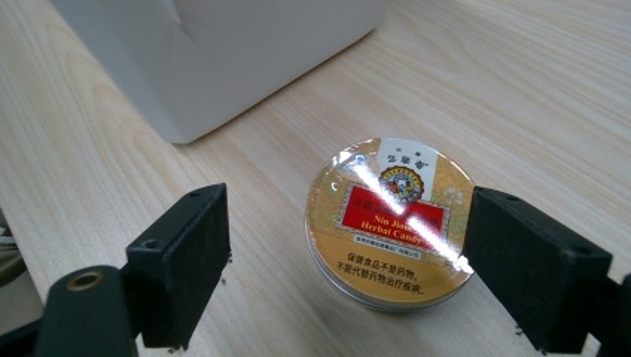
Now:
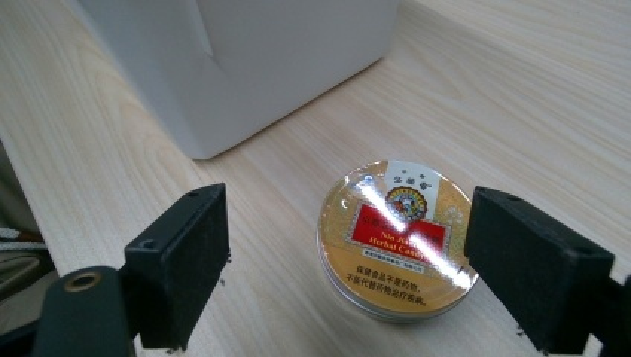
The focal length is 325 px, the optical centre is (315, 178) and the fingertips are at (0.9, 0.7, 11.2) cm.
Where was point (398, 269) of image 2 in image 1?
[392, 256]
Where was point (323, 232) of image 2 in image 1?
[311, 218]
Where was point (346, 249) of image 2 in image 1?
[336, 235]
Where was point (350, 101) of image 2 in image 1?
[340, 77]
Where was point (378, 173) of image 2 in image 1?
[370, 152]
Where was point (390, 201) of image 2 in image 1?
[384, 182]
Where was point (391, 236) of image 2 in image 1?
[385, 219]
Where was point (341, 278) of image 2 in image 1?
[331, 267]
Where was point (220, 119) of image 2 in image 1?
[198, 99]
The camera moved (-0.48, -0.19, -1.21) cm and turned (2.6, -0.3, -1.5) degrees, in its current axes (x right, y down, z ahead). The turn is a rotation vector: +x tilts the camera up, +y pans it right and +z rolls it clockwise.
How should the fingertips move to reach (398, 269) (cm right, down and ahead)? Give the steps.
In image 1: (392, 256)
Lens distortion: small
With the camera's turn undone = (392, 256) rotated by (-2.6, 0.3, 1.5) degrees = (392, 274)
Parallax in x = 392 − 398 = -6 px, too small to triangulate
Depth ≈ 12.8 cm
Right of the camera = (x − centre x) × depth ÷ focal length = (398 − 315) × 12.8 ÷ 325 = 3.3 cm
Down from the camera = (y − centre y) × depth ÷ focal length = (269 − 178) × 12.8 ÷ 325 = 3.6 cm
From the fingertips = (right, down, depth) − fingertips = (3.3, 3.6, 12.8) − (0.9, 0.7, 11.2) = (2.4, 2.9, 1.6) cm
Between the fingers? no
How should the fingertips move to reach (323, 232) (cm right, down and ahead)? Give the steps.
In image 1: (311, 218)
Lens distortion: small
With the camera's turn undone = (311, 218) rotated by (-2.6, 0.3, 1.5) degrees = (311, 233)
Parallax in x = 311 − 323 = -12 px
Pixels from centre = 311 − 315 = -4 px
Depth = (focal length × move right − pixels from centre × move ahead) ÷ parallax = (325 × (-0.48) − (-4) × (-1.21)) ÷ (-12) = (-156 − 4.84) ÷ (-12) = -160.84 ÷ (-12) = 13.4 cm
Right of the camera = (x − centre x) × depth ÷ focal length = (323 − 315) × 13.4 ÷ 325 = 0.3 cm
Down from the camera = (y − centre y) × depth ÷ focal length = (232 − 178) × 13.4 ÷ 325 = 2.2 cm
From the fingertips = (right, down, depth) − fingertips = (0.3, 2.2, 13.4) − (0.9, 0.7, 11.2) = (-0.6, 1.5, 2.2) cm
Between the fingers? no
